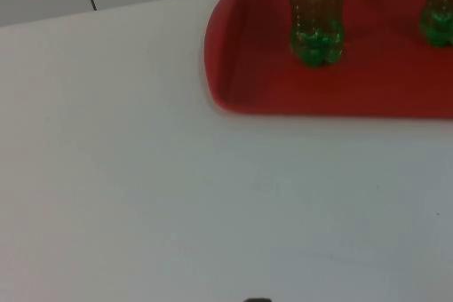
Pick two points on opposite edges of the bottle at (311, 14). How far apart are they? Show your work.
Actual span ≈ 5.4 cm
Endpoints: (292, 14), (342, 14)
Span in pixels = 342 - 292 = 50 px
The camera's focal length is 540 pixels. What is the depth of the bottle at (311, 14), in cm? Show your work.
Distance = focal length × actual span / span in pixels = 540 × 5.4 / 50 = 58.3 cm
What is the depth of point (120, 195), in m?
0.516
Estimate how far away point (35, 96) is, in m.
0.611
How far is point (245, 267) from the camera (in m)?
0.461
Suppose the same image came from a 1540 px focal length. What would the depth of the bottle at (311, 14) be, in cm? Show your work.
Distance = focal length × actual span / span in pixels = 1540 × 5.4 / 50 = 166.3 cm
